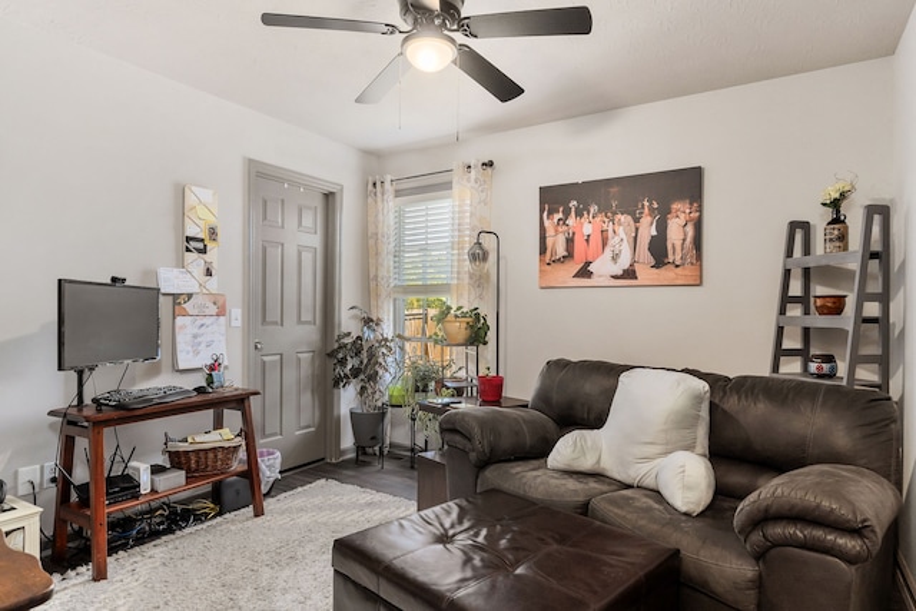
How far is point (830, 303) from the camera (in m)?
2.68
